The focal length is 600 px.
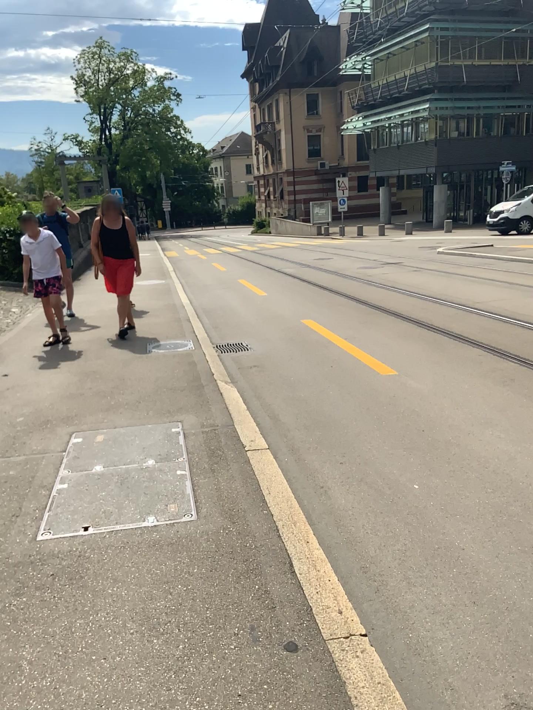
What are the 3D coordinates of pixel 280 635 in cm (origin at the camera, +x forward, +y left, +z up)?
(204, -5, -98)

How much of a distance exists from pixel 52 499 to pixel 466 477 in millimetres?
2223

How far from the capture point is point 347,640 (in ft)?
6.55

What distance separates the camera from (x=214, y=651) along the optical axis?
1.97 metres

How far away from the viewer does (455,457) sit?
3574mm

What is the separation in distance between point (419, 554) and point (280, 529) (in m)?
0.61

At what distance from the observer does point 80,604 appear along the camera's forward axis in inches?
87.8

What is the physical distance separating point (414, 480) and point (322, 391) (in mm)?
1684

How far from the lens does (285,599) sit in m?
2.23

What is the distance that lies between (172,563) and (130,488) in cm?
79

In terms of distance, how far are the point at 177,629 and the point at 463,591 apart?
1.11 m

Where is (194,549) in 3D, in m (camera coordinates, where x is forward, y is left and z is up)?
(2.58, 0.31, -0.87)

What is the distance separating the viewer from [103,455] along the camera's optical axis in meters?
3.61

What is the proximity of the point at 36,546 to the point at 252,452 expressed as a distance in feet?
4.43

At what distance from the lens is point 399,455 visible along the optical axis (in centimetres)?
366

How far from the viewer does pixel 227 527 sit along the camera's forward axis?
2756 mm

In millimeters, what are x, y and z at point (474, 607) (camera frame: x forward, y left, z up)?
(2236, -785, -976)

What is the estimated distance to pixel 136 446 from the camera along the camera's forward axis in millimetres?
3736
